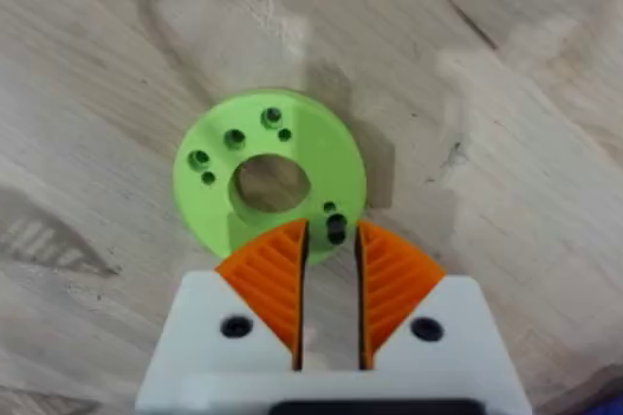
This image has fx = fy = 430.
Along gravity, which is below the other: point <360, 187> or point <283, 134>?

point <283, 134>

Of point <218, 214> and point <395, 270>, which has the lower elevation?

point <218, 214>

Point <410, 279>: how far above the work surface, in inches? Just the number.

3.6

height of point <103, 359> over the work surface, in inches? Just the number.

0.0

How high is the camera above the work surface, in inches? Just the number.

7.9

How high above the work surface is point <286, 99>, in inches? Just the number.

0.8

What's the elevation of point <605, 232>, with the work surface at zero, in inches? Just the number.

0.0

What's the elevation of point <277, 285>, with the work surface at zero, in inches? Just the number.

3.6

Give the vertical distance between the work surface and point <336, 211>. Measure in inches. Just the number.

2.1

